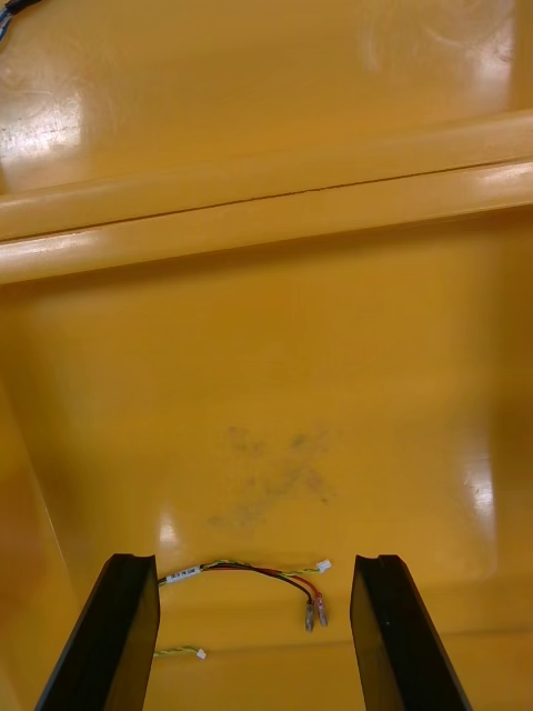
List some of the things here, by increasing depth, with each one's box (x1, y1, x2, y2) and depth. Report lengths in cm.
1. yellow plastic bin: [0, 0, 533, 711]; 22.4 cm
2. wire cable with connectors: [158, 560, 331, 632]; 28.3 cm
3. wire cable with connectors: [153, 645, 207, 660]; 29.9 cm

